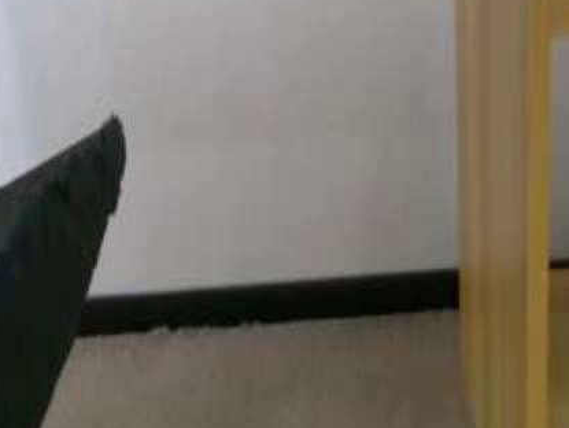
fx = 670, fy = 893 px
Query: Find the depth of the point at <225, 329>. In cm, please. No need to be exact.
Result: Roughly 105 centimetres from the viewpoint.
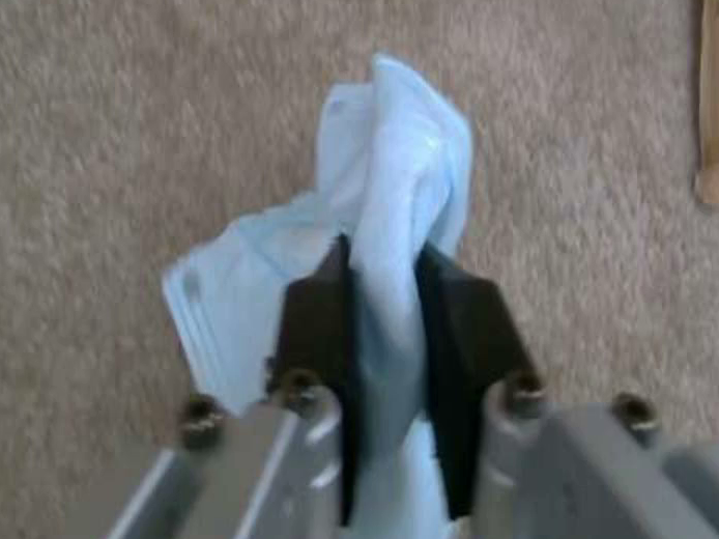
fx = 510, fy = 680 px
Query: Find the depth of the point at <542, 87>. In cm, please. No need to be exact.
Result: Roughly 26 centimetres from the viewpoint.
